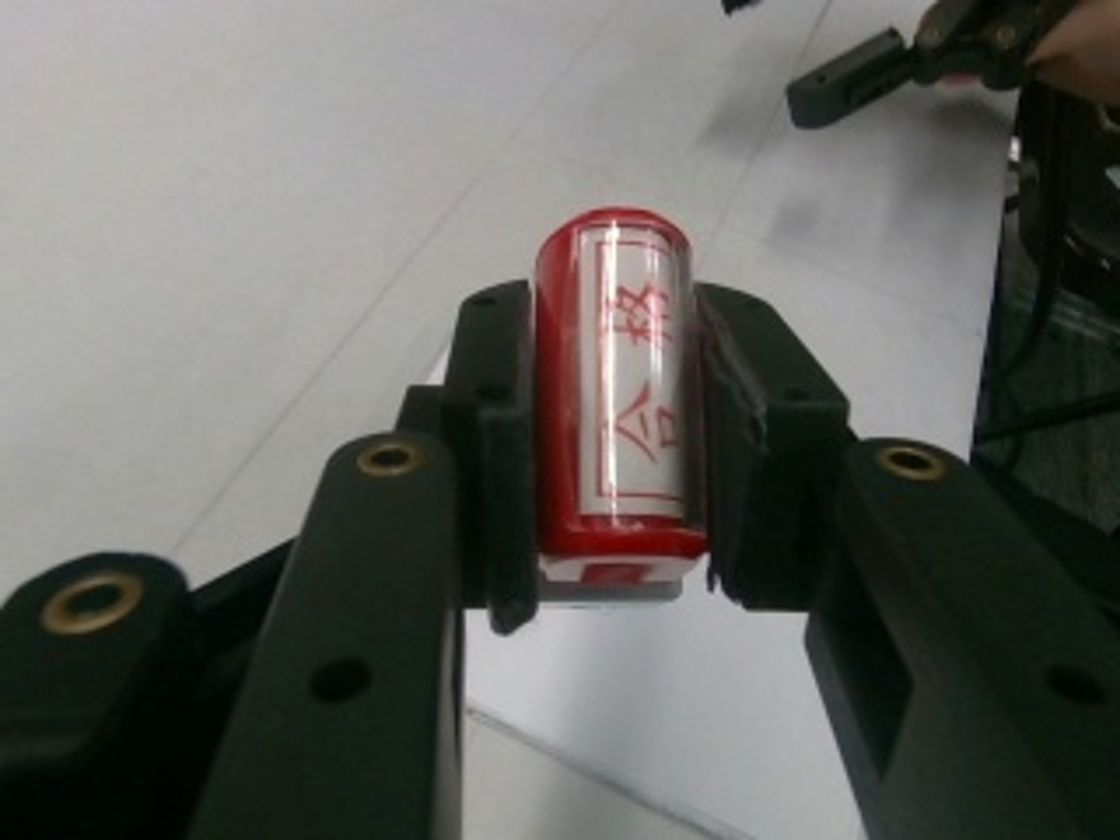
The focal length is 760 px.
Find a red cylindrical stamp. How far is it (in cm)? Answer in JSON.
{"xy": [614, 306], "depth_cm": 10.2}
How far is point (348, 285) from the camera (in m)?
0.256
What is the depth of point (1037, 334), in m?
0.483
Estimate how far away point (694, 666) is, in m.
0.199
